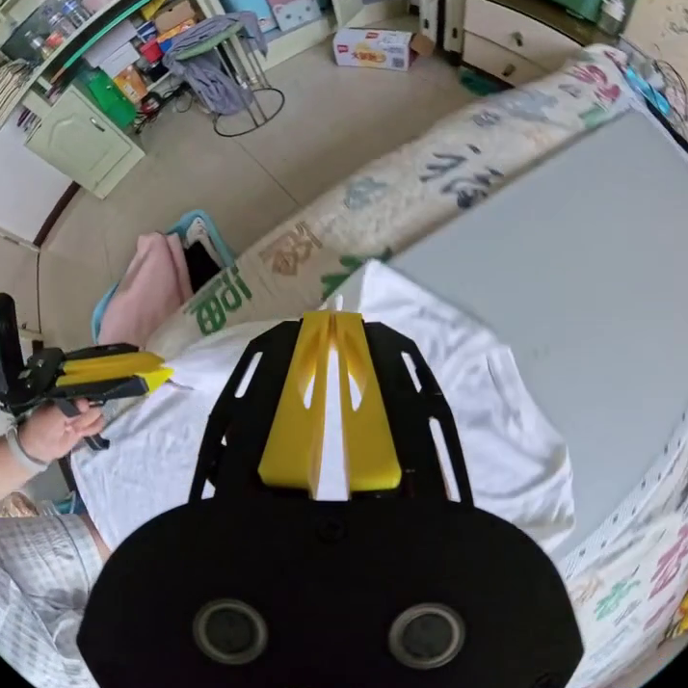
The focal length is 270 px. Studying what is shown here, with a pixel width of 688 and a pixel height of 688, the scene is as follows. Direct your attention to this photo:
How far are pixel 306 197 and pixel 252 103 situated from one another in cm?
78.8

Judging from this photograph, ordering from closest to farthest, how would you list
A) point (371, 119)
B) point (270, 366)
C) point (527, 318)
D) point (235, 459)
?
point (235, 459) → point (270, 366) → point (527, 318) → point (371, 119)

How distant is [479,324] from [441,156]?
265 millimetres

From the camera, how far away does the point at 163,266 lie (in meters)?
0.509

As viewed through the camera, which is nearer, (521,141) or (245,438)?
(245,438)

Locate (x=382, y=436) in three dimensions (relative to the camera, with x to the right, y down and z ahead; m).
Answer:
(0.010, 0.025, 0.070)

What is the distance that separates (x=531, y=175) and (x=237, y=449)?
46.3 centimetres

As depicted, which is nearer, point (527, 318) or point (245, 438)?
point (245, 438)

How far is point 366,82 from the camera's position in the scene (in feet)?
3.051

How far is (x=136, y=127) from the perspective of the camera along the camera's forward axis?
1160 millimetres

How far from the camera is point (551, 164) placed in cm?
28.5

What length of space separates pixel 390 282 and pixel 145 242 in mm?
594

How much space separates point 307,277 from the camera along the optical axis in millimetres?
337

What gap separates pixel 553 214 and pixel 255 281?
0.427 m

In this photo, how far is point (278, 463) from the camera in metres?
0.063

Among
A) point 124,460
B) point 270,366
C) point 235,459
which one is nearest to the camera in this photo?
point 235,459

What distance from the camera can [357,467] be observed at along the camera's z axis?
63 millimetres

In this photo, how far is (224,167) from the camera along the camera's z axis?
3.176ft

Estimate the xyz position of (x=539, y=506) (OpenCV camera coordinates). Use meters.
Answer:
(0.227, 0.194, 0.236)

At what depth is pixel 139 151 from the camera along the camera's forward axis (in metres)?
1.061

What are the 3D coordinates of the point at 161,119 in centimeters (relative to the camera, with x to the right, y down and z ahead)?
(-121.5, -145.4, 113.9)

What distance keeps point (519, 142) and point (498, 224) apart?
19.5 cm
